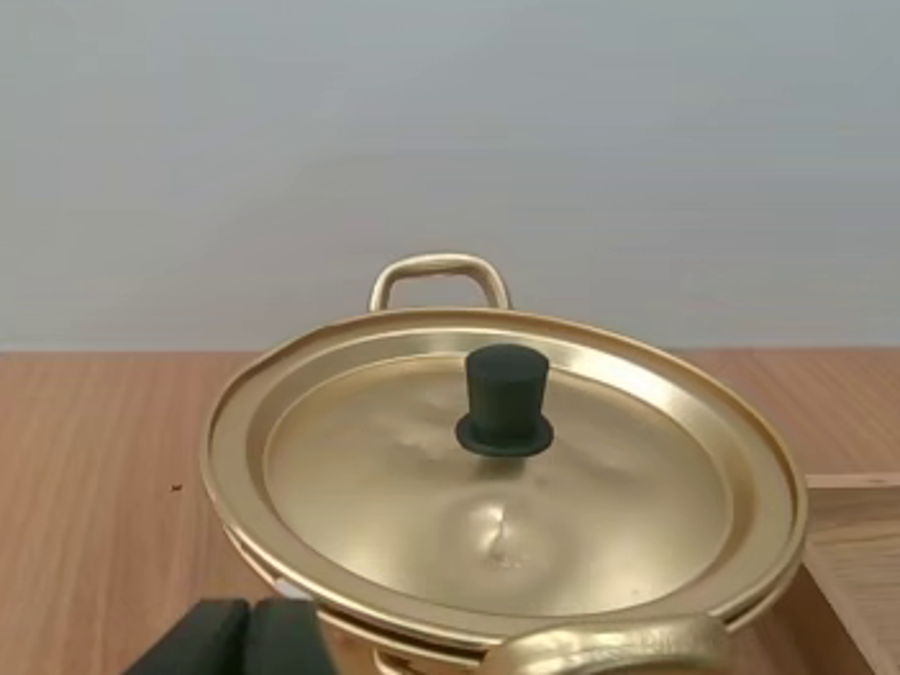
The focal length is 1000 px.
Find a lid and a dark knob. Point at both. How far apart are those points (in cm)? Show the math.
Lid: at (473, 476), depth ≈ 27.1 cm
Dark knob: at (506, 424), depth ≈ 27.6 cm
Offset across the image ≈ 1.7 cm
Depth offset = 27.6 - 27.1 = 0.5 cm
Distance = √(offset across the image² + depth offset²) = √(1.7² + 0.5²) = 1.8 cm
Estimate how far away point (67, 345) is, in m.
0.489
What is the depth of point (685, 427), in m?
0.310
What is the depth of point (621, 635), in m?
0.196
